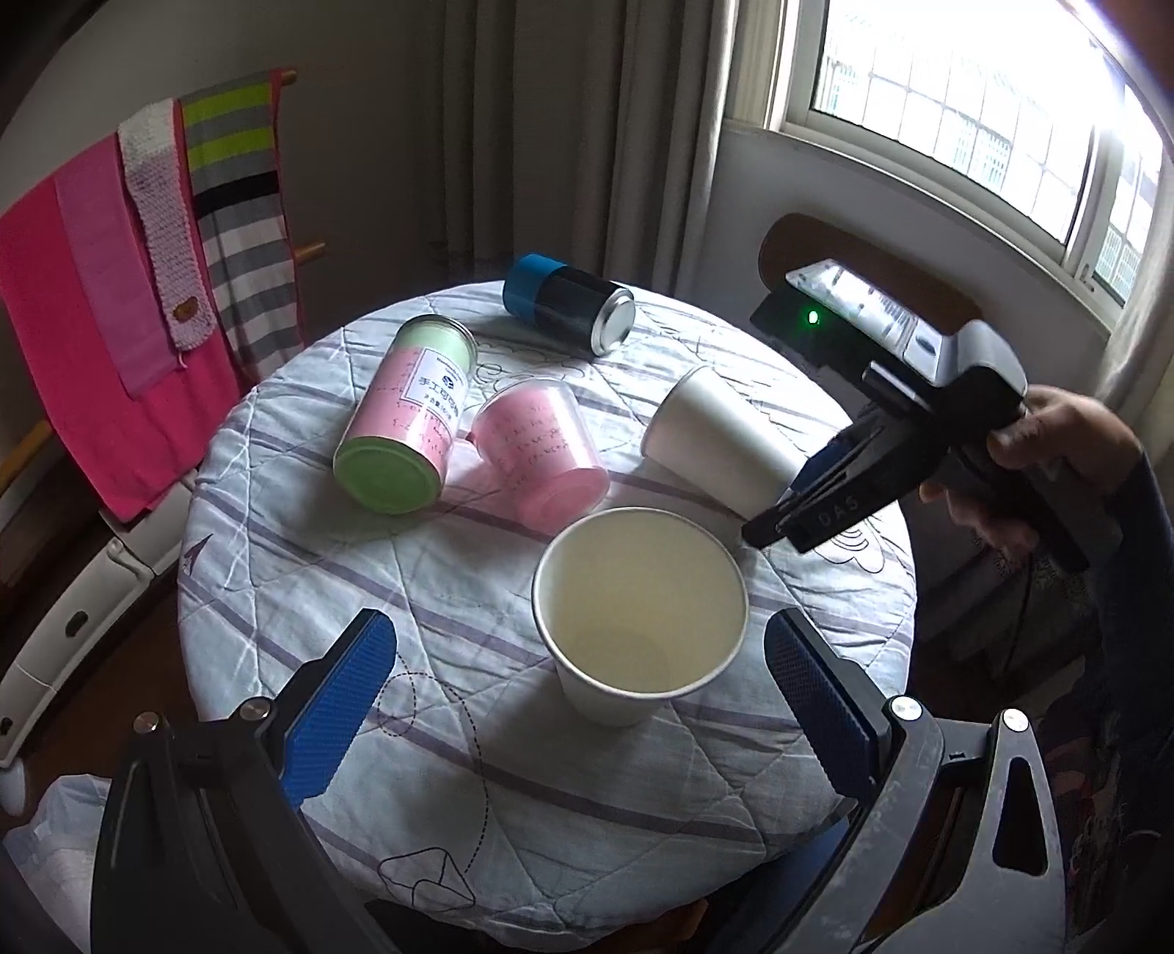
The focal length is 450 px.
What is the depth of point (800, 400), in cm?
37.1
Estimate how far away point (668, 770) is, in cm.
17.7
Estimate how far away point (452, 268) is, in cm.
120.5
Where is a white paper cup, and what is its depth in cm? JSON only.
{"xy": [703, 432], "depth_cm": 24.8}
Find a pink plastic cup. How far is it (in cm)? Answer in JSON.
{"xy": [532, 432], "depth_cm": 24.4}
